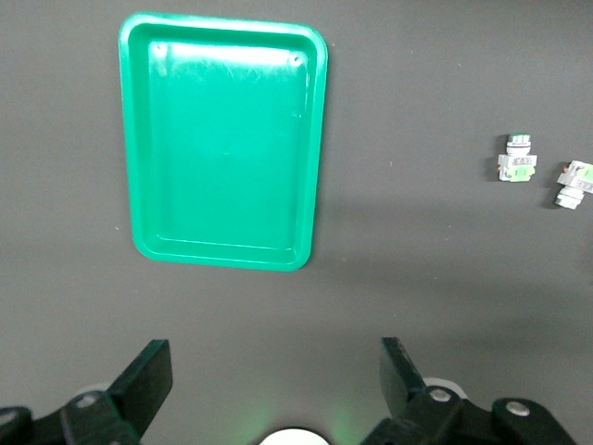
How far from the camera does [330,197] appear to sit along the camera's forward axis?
527 millimetres

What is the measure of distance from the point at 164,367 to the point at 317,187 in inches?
15.82

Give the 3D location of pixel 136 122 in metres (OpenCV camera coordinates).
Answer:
(-0.218, -0.139, 0.479)

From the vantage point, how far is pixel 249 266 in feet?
1.755

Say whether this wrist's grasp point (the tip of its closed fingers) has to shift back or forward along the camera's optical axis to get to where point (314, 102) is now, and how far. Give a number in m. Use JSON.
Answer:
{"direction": "forward", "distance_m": 0.294}

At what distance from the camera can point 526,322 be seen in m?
0.581

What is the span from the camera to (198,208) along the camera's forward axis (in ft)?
1.761

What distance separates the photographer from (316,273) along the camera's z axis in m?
0.567

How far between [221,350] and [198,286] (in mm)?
126

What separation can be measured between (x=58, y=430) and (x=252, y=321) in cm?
51.0

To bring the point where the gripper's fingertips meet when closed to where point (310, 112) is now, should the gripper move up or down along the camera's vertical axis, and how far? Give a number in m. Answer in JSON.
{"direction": "up", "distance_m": 0.211}

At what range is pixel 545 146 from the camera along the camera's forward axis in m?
0.493

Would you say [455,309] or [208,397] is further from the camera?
[208,397]

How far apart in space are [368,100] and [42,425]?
18.65 inches

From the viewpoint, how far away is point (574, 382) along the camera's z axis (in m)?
0.614

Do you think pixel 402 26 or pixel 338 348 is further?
pixel 338 348

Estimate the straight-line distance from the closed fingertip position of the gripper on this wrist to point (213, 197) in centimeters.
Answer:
39.9

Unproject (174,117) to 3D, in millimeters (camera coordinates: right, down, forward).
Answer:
(-173, -152, 497)

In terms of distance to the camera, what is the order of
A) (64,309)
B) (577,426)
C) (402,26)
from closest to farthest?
1. (402,26)
2. (64,309)
3. (577,426)

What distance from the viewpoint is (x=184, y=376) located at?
2.102 feet

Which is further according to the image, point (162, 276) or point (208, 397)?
point (208, 397)

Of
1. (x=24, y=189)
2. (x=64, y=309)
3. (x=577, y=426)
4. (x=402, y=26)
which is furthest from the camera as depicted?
(x=577, y=426)

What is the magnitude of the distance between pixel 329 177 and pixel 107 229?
35.1 centimetres

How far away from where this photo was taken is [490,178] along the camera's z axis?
0.510 meters

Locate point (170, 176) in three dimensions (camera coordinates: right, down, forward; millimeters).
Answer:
(-189, -73, 523)

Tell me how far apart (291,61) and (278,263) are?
0.917ft

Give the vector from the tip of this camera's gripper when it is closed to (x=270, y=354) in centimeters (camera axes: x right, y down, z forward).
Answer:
(-4.0, 15.9, 45.5)
